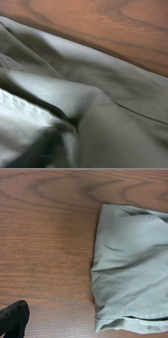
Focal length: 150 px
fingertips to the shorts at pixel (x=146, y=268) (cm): 23.4
